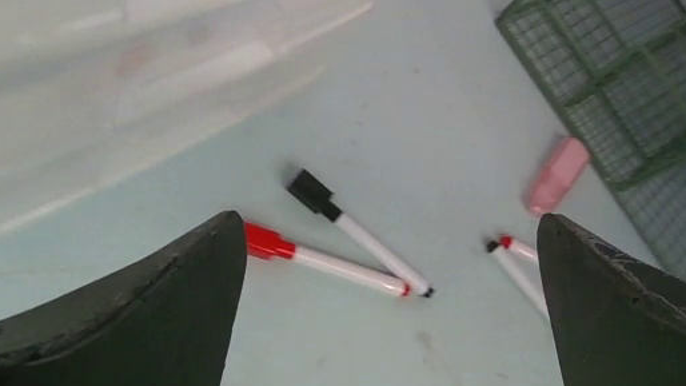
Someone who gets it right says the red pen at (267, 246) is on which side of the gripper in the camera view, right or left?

left

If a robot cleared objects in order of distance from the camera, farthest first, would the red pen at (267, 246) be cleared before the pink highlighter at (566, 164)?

no

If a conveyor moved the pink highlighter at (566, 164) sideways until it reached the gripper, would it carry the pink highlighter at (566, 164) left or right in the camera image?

left

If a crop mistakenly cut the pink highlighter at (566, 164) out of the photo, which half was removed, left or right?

right

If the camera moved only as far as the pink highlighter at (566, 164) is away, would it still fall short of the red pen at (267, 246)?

no

